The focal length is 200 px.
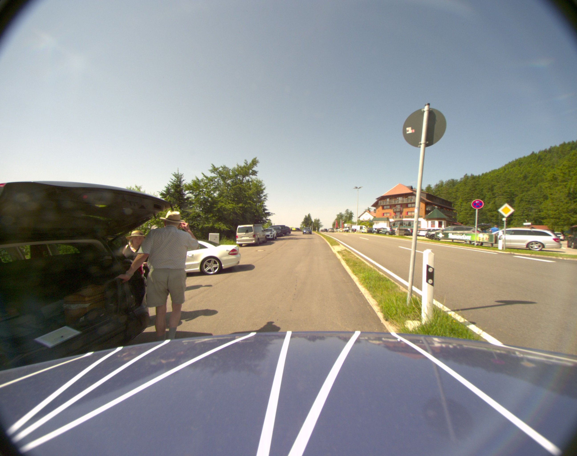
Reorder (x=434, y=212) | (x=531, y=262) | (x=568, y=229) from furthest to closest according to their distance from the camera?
(x=434, y=212)
(x=568, y=229)
(x=531, y=262)

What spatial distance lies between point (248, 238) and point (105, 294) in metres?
15.7

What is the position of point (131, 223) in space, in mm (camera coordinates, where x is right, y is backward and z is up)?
(-1691, -2169, 73)

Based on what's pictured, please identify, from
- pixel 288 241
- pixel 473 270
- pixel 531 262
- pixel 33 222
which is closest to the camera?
pixel 33 222

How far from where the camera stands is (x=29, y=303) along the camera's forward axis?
7.32 feet

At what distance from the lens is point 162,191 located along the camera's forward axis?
20289mm

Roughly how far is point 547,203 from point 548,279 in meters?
73.4

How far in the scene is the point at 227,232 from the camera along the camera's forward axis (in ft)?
74.6

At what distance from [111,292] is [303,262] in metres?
8.27

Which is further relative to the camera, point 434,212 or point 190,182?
point 434,212

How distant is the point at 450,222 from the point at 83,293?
9808 cm

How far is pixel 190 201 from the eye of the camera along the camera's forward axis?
21.2 metres

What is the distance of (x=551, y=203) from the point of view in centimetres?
4439

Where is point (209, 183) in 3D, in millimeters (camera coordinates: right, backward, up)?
(-8918, -22487, 5172)

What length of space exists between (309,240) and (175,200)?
591 inches

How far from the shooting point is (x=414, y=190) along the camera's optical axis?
246ft

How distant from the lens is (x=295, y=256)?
1197cm

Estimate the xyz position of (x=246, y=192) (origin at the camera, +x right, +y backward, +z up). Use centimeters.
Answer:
(-488, -2310, 427)

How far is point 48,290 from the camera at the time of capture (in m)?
2.02

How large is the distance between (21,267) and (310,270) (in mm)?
7116

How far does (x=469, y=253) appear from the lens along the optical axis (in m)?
11.3

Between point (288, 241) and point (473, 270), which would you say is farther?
point (288, 241)

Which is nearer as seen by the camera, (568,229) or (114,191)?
(114,191)
